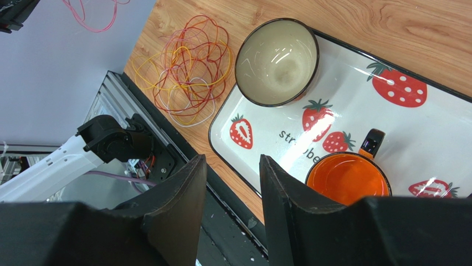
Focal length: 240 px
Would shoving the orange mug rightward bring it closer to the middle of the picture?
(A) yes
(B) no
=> B
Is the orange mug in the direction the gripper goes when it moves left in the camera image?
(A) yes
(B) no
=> B
